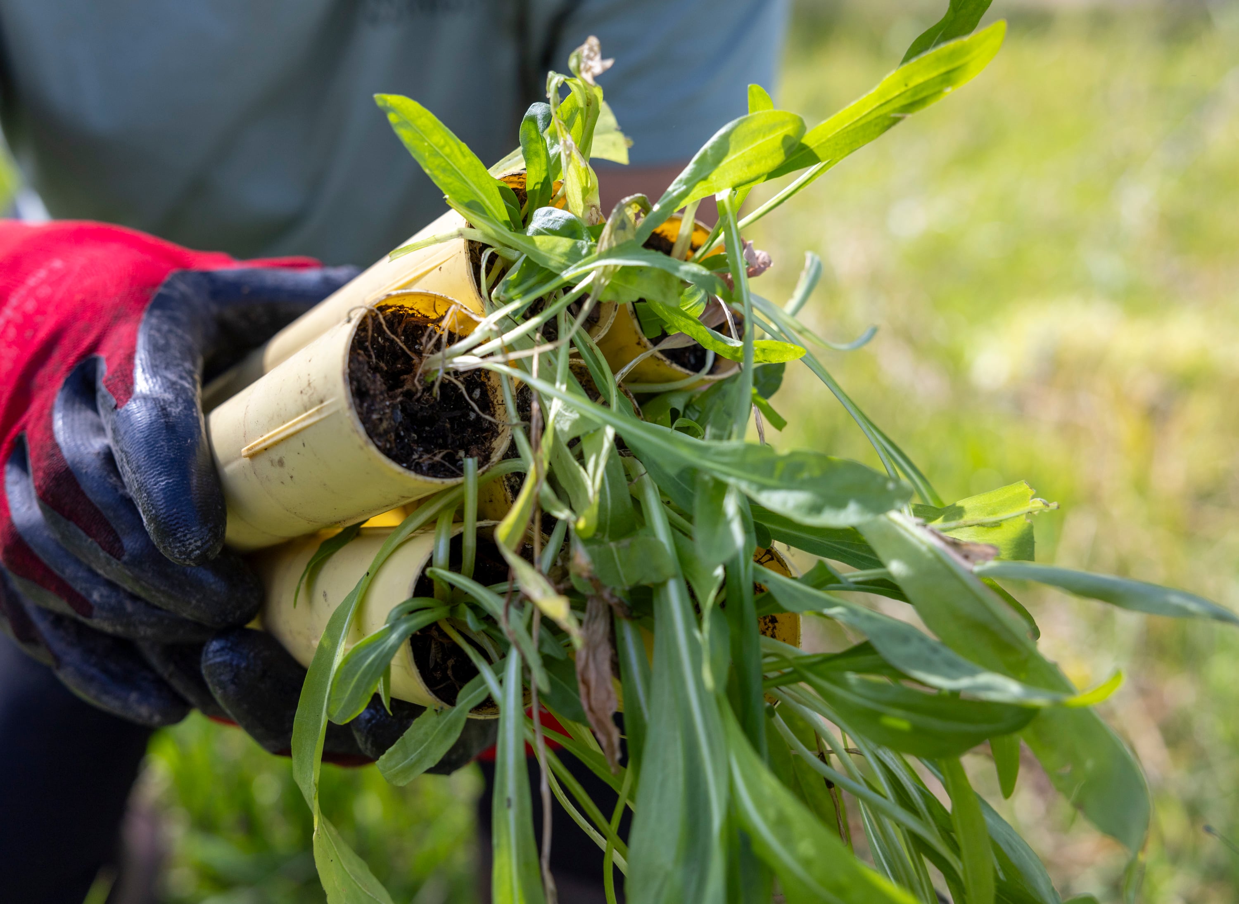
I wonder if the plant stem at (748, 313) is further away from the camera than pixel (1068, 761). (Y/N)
Y
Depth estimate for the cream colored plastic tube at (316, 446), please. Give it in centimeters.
About 33.9 cm
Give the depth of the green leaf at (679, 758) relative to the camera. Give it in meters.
About 0.299 m
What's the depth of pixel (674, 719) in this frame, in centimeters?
About 30.5 cm
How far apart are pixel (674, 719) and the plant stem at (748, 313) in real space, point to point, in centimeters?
About 12.0 cm
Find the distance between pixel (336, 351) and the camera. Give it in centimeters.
About 33.5 cm
